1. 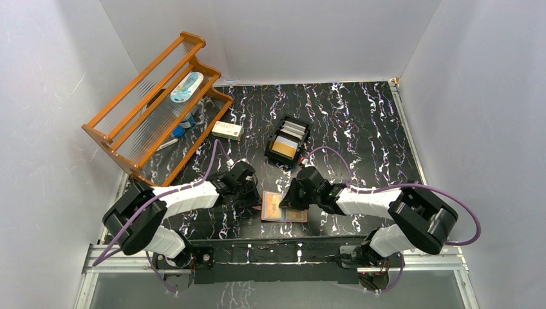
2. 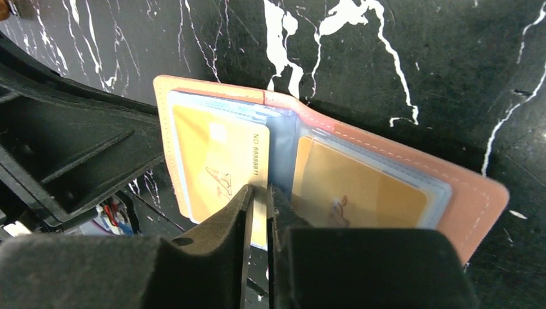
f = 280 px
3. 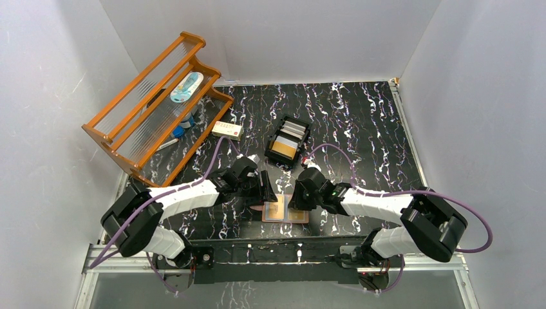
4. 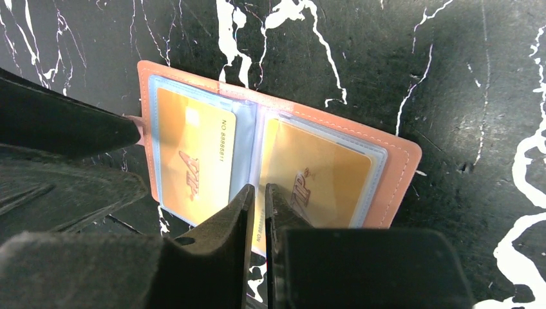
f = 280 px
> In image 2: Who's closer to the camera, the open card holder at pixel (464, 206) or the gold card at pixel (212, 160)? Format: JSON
{"result": "open card holder"}
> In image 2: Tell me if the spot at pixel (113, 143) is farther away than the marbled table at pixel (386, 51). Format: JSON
{"result": true}
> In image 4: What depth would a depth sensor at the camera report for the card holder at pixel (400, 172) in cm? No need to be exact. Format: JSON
{"result_cm": 12}
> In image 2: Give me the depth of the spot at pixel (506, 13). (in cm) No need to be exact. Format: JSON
{"result_cm": 7}
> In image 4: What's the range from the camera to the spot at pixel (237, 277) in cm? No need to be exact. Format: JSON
{"result_cm": 9}
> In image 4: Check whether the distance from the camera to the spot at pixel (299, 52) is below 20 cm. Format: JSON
{"result": true}
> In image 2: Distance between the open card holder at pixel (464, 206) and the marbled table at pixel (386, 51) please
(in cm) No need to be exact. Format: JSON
{"result_cm": 6}
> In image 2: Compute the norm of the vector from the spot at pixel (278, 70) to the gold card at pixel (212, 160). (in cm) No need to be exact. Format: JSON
{"result_cm": 6}
